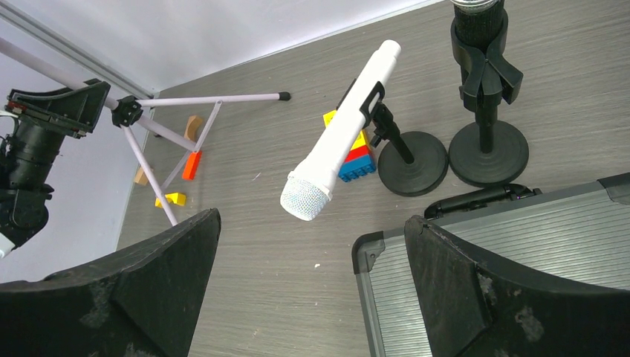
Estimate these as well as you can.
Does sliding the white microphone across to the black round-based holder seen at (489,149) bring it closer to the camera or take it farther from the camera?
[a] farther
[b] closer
[a]

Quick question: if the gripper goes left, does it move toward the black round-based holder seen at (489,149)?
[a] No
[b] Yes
[a]

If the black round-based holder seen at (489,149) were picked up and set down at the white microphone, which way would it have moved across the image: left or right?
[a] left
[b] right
[a]

